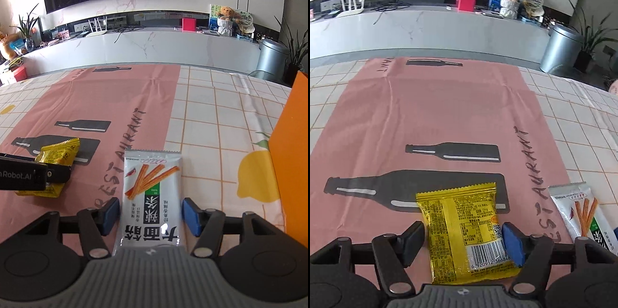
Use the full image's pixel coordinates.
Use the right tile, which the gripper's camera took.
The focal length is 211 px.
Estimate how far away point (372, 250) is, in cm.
8.8
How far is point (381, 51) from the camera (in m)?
1.23
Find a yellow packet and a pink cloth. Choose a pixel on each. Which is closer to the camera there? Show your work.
Yellow packet: pixel (466, 231), depth ≈ 14.8 cm
Pink cloth: pixel (434, 115), depth ≈ 25.3 cm
Compare the depths: 14.8 < 25.3
Closer to the camera: yellow packet
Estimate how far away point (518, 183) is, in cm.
21.1
